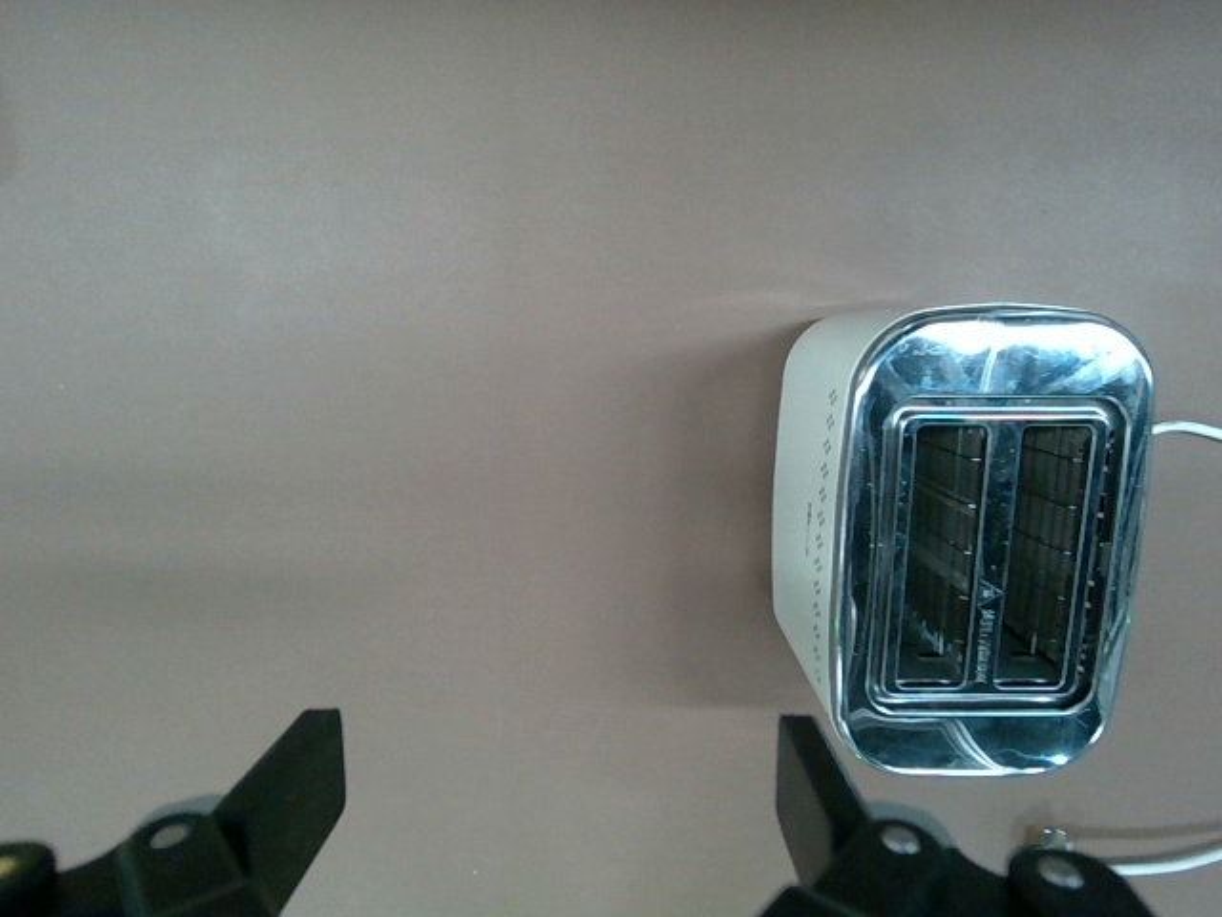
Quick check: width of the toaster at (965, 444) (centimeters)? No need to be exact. 21 centimeters
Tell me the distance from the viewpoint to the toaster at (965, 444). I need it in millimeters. 371 millimeters
